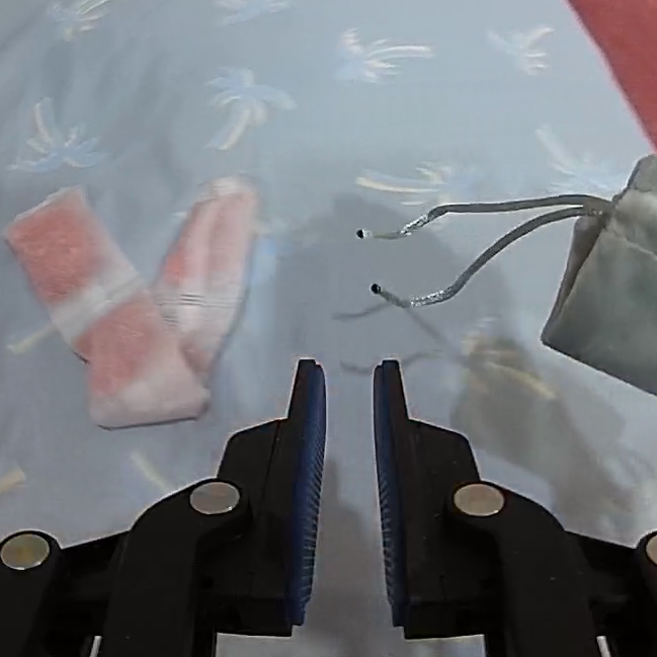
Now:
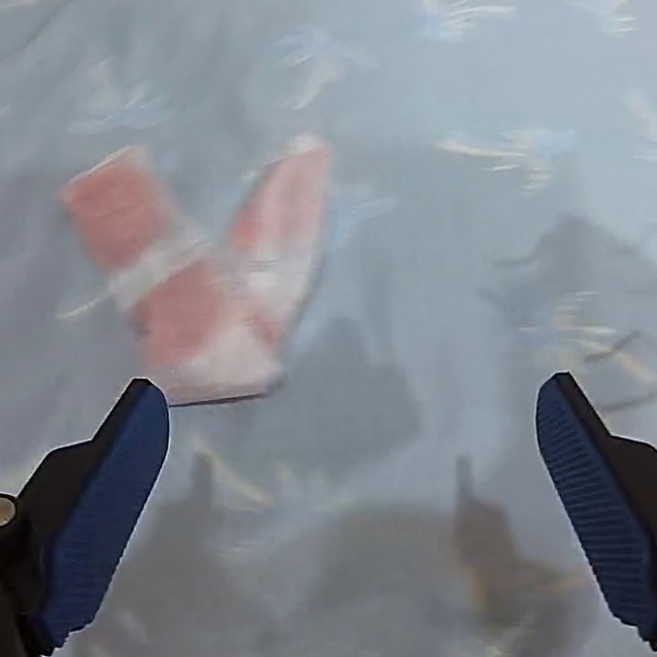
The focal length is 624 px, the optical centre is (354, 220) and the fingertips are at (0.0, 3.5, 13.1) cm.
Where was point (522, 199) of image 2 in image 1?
[431, 233]
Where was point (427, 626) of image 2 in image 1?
[350, 621]
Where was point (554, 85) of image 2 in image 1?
[466, 122]
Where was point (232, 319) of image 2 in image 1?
[164, 350]
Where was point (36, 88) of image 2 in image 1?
out of view
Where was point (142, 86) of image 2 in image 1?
[79, 127]
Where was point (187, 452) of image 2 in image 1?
[127, 470]
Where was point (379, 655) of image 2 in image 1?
[309, 649]
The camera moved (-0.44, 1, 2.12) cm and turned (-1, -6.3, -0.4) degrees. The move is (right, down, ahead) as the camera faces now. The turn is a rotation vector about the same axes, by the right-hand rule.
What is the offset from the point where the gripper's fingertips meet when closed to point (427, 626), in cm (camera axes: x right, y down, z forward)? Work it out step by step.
In image 1: (350, 621)
Lens distortion: too large to triangulate
Estimated depth ≈ 15.6 cm
Right of the camera ≈ 2.2 cm
Down from the camera ≈ 12.1 cm
Offset = (right, down, depth) - fingertips = (2.2, 12.1, 15.6) - (0.0, 3.5, 13.1) = (2.2, 8.6, 2.5) cm
Between the fingers? no
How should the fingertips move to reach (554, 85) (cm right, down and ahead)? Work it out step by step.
In image 1: (466, 122)
Lens distortion: too large to triangulate
Estimated depth ≈ 27.8 cm
Right of the camera ≈ 9.4 cm
Down from the camera ≈ -6.3 cm
Offset = (right, down, depth) - fingertips = (9.4, -6.3, 27.8) - (0.0, 3.5, 13.1) = (9.4, -9.8, 14.7) cm
Between the fingers? no
